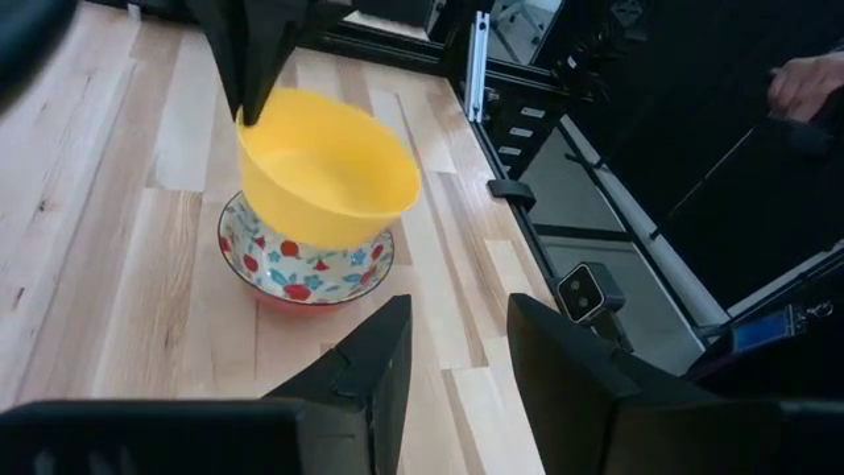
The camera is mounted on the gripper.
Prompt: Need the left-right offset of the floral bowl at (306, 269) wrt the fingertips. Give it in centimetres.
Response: 8.2 centimetres left

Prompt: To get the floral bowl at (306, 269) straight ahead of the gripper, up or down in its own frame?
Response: down

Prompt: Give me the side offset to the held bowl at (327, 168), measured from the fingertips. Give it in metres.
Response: 0.079 metres left

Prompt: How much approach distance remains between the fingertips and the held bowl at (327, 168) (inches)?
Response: 7.9 inches

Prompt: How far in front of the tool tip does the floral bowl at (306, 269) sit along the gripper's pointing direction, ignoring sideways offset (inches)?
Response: 5.5 inches

